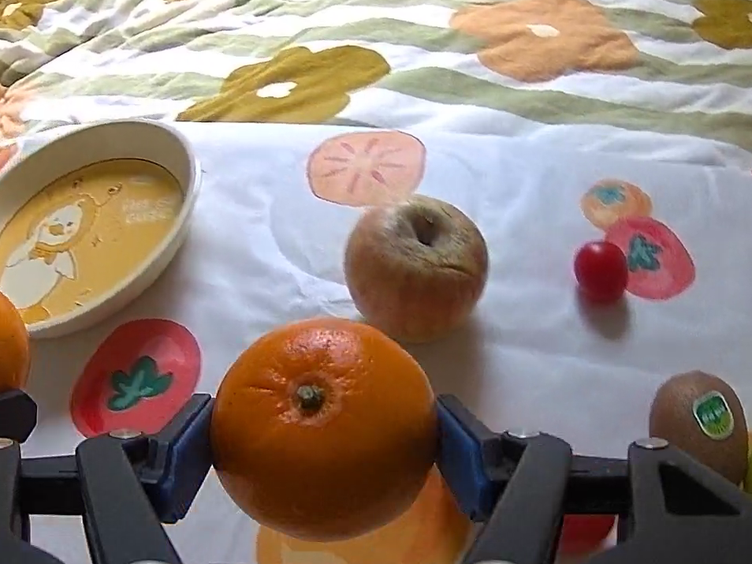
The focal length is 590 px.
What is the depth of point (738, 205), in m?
0.316
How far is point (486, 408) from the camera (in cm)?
27.1
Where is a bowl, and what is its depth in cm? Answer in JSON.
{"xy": [81, 221], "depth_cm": 40.3}
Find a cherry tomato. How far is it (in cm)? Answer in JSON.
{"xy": [602, 274], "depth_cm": 28.6}
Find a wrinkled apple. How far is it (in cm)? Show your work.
Pixel: (414, 253)
Opposite edges: (351, 232), (476, 301)
Size in the image = sqrt((476 - 351)^2 + (301 - 232)^2) = 143 px
Physical size: about 6.8 cm
Depth = focal length * physical size / size in the image = 590 * 6.8 / 143 = 28.1 cm
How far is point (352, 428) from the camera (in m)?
0.115
